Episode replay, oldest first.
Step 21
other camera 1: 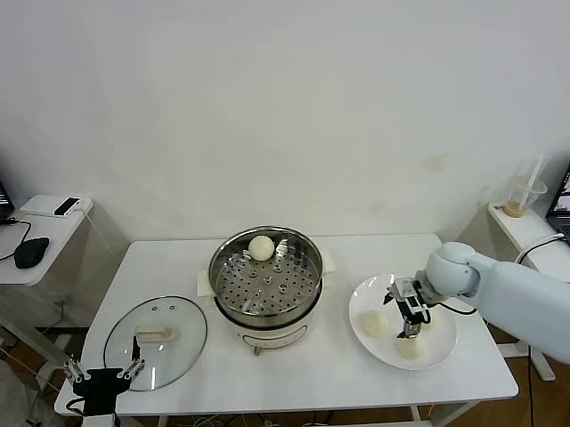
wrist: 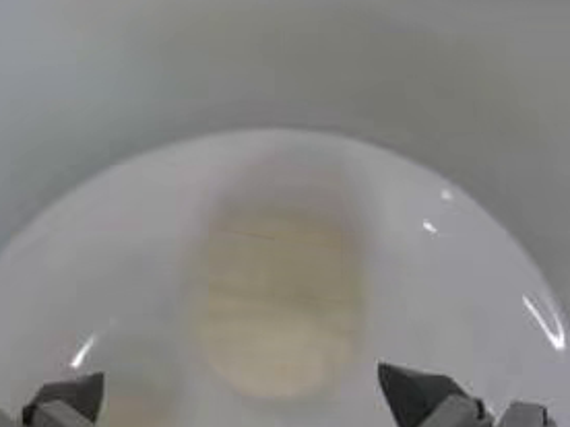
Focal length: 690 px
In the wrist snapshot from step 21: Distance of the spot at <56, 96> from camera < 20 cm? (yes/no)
No
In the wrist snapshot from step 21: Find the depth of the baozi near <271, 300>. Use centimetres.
Estimated at 31.2 cm.
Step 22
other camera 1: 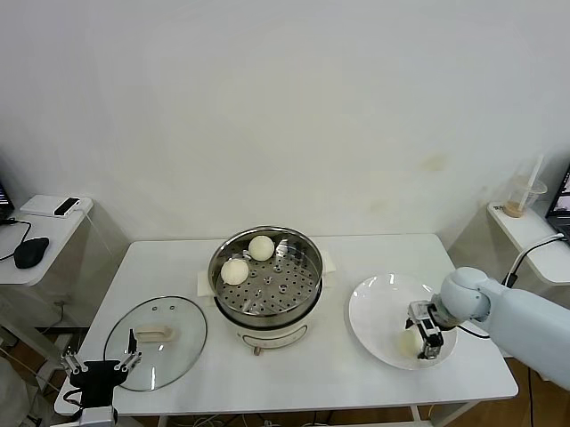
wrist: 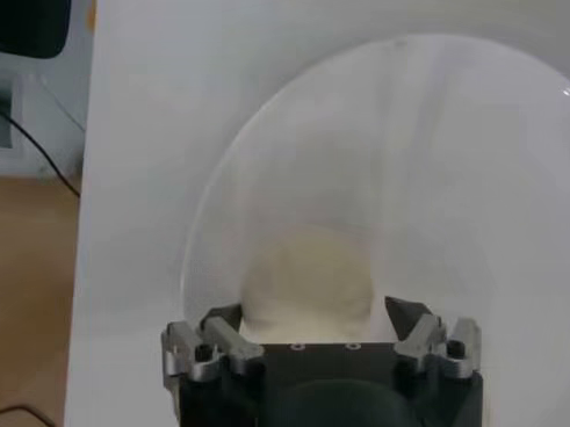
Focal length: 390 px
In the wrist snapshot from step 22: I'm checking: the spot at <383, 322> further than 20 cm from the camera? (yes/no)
Yes
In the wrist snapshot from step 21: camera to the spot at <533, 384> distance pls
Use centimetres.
It's about 33.5 cm away.
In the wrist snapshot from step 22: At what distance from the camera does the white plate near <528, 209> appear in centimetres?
25.2 cm.
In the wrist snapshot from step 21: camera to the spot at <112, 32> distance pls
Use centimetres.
Estimated at 30.4 cm.
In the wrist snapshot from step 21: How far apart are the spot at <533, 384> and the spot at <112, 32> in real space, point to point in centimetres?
~25.6 cm
